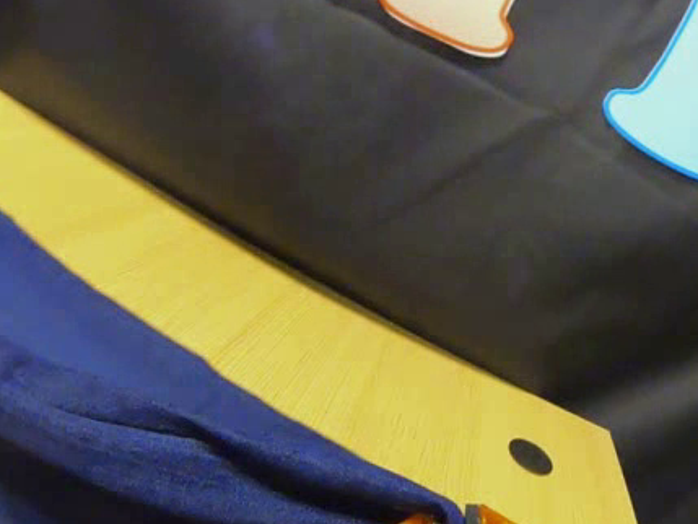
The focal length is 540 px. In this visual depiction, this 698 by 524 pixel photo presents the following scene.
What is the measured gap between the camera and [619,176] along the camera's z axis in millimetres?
502

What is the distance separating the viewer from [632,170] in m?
0.496

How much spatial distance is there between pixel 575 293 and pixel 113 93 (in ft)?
2.094

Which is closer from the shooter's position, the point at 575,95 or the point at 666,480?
the point at 575,95

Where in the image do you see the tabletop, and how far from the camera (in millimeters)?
[529,453], 492 millimeters

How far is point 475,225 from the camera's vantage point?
1.835 feet

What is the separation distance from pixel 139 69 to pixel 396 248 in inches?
15.95

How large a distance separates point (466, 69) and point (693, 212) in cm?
32.0

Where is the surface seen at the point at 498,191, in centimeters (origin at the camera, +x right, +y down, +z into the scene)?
(15.9, -8.8, 53.8)

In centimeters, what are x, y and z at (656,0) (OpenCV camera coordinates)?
(31.0, -33.0, 42.3)

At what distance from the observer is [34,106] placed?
59.5 centimetres

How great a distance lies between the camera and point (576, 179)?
51.4 centimetres

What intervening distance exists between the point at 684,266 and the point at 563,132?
0.794 feet

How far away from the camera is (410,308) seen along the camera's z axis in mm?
624

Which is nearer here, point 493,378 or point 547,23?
point 547,23

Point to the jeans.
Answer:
[34, 383]

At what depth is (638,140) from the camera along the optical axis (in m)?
0.482

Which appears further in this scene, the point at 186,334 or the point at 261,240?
the point at 261,240

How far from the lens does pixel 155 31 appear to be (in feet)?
1.765
